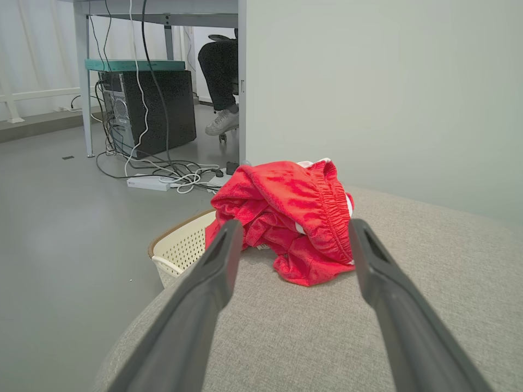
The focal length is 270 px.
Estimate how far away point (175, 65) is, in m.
1.49
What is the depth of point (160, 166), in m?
1.43
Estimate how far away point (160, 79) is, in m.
1.43
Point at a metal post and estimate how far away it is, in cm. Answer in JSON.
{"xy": [9, 97], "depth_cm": 153.3}
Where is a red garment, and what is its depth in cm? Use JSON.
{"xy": [278, 195], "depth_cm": 27.2}
